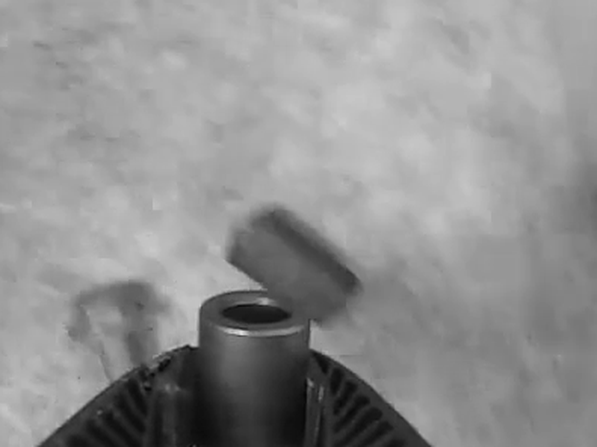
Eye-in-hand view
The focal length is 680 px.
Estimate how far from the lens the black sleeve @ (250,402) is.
5 in.
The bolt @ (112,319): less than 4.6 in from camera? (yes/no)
No.
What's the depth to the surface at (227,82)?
It's 7 in away.
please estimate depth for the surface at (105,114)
Around 7 in.
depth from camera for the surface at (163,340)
8 in, roughly.
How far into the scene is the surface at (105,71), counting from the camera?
7 in or so.
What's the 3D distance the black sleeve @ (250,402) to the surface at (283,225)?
It's about 3 in.
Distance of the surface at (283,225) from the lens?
Depth: 7 in.
